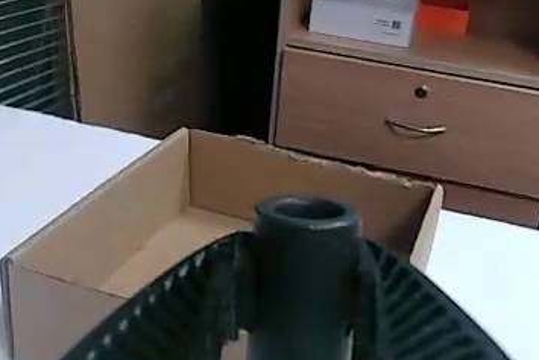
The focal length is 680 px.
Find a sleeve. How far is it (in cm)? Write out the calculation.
Pixel: (305, 304)
Edge pixels: (255, 305), (355, 311)
Span in the image = √((355 - 255)² + (311 - 305)²) = 100 px
True span ≈ 1.9 cm
Distance from the camera = focal length · true span / span in the image = 680 · 1.9 / 100 = 12.9 cm
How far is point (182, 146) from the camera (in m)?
0.393
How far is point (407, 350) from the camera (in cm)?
9.9
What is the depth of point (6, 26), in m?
1.103
